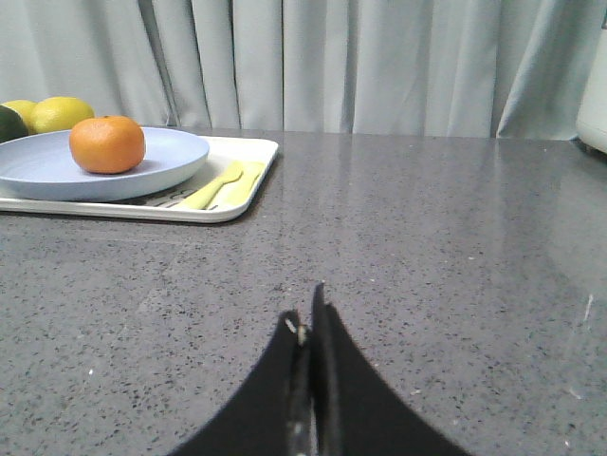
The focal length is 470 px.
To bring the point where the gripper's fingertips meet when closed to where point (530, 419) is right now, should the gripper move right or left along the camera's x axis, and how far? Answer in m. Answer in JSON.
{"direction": "right", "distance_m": 0.103}

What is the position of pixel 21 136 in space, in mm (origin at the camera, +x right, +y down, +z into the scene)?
(-335, -97, 565)

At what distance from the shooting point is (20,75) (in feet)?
2.495

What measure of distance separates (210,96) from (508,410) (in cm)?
65.1

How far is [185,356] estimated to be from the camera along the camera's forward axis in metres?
0.251

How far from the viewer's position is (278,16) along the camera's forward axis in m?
0.698

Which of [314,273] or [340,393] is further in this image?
[314,273]

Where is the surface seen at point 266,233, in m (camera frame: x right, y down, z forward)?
(-0.029, 0.014, 0.397)

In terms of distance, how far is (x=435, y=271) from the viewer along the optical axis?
34.3cm

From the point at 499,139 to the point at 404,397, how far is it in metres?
0.614

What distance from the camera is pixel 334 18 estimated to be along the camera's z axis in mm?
697

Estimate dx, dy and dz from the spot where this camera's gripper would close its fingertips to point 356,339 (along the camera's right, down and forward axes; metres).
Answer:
(0.029, 0.038, 0.151)

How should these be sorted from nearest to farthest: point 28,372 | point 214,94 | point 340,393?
point 340,393
point 28,372
point 214,94

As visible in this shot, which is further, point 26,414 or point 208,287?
point 208,287

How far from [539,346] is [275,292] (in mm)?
159

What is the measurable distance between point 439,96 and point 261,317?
56.3 cm

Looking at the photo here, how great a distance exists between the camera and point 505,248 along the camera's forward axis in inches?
14.97

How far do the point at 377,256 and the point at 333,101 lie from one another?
43.9cm

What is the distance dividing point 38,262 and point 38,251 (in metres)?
0.019

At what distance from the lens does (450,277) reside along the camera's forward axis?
33.4 centimetres

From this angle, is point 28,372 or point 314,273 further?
point 314,273

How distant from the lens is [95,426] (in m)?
0.209

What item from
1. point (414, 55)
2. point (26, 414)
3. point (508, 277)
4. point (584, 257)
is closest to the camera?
point (26, 414)

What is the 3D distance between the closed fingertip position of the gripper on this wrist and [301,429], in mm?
44

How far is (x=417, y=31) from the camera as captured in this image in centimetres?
69.2

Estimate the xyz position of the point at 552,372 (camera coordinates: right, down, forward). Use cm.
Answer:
(13.1, 8.1, 24.6)

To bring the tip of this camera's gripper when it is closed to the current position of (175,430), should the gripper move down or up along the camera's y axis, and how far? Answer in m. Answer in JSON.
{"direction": "down", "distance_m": 0.062}
